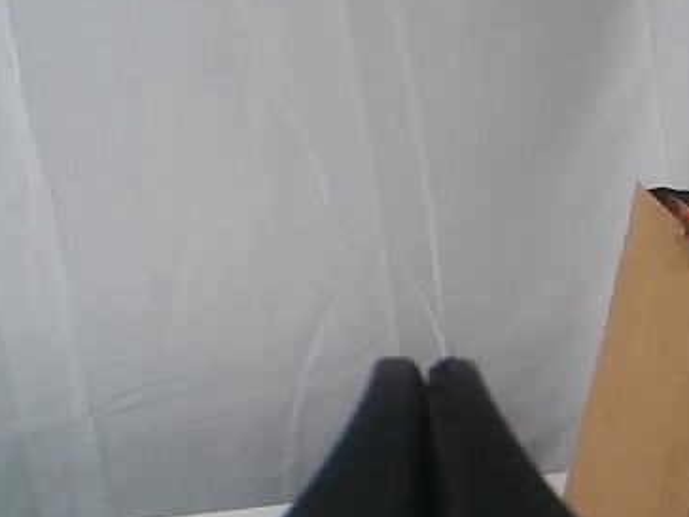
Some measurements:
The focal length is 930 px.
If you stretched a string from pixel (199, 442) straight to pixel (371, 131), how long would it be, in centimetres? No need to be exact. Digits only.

31

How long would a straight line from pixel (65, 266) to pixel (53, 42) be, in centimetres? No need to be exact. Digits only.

18

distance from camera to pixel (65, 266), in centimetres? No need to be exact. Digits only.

81

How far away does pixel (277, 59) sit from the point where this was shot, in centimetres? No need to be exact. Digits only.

77

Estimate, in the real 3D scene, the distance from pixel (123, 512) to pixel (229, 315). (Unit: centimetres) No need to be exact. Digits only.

20

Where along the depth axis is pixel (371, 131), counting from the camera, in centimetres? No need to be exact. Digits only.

79

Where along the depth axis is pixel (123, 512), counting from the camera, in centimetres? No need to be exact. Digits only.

86

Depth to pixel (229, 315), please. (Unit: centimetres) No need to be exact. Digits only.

82

